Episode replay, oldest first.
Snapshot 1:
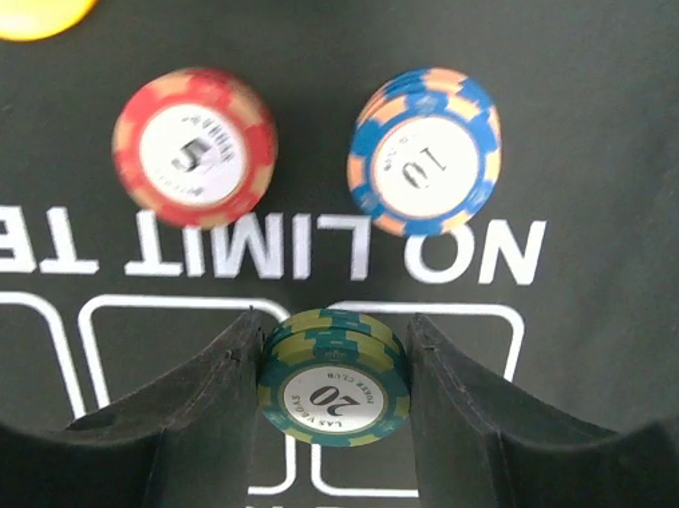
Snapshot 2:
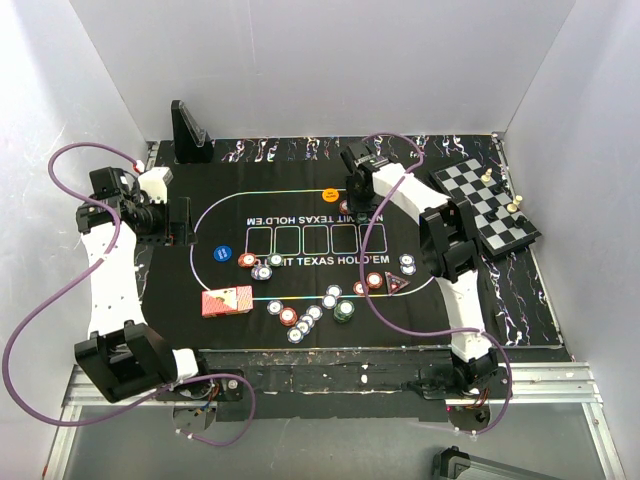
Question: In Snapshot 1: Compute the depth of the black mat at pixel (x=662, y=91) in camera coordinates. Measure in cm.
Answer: 14.3 cm

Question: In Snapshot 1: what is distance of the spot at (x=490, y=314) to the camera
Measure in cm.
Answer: 17.7 cm

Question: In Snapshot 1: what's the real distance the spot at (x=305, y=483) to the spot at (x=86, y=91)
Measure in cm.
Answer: 16.5 cm

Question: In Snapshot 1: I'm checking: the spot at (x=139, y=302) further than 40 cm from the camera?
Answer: No

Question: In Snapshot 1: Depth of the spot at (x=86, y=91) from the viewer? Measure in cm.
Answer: 14.2 cm

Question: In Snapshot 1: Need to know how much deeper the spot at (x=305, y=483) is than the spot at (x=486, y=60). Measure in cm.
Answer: 7.5 cm

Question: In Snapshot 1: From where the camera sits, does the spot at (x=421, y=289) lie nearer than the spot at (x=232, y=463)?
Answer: No

